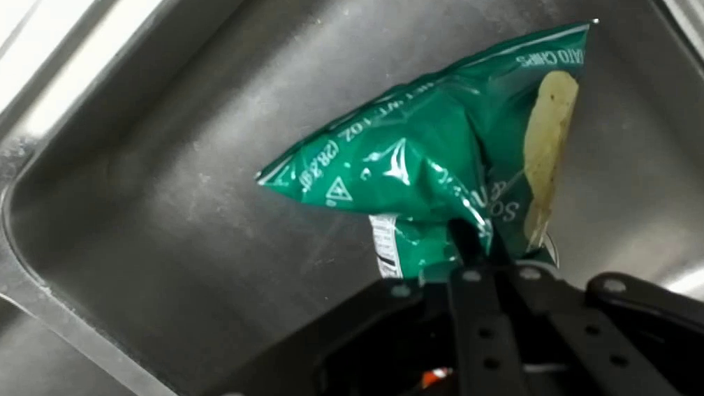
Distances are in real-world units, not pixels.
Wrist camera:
| range point (66, 63) to point (644, 303) | 27.3cm. |
| pixel of the steel basin | (193, 245) |
